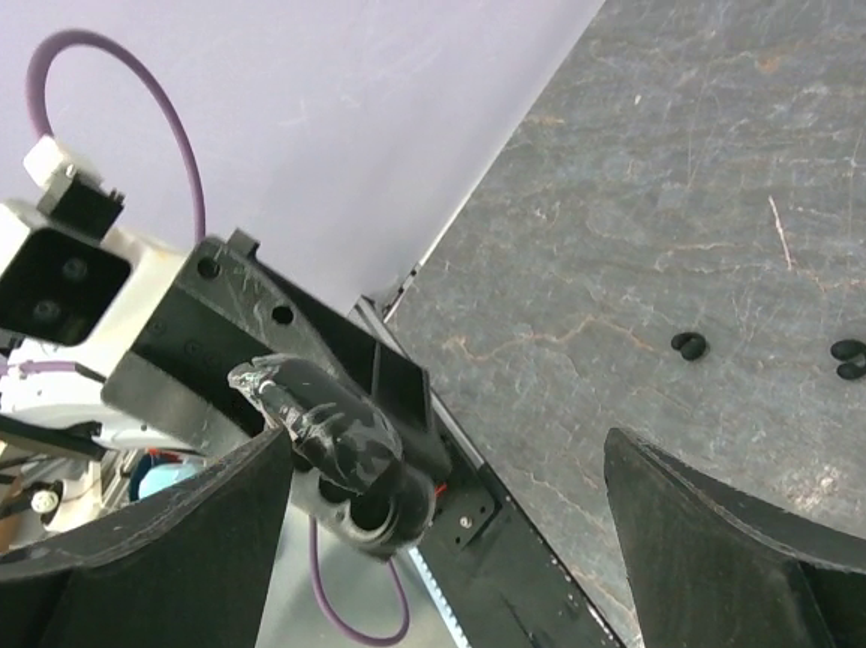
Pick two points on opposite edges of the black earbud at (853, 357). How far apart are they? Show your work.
Real span ≈ 2.5 cm
Edges: (848, 340), (859, 377)
Apparent span = √((859 - 848)² + (377 - 340)²) = 39 px
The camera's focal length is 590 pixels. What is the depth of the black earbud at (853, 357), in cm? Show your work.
Distance = focal length × real span / apparent span = 590 × 2.5 / 39 = 37.8 cm
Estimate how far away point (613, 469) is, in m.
0.141
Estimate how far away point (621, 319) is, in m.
0.523
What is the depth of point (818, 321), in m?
0.407
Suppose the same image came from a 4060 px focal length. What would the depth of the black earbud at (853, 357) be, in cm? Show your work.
Distance = focal length × real span / apparent span = 4060 × 2.5 / 39 = 260.3 cm
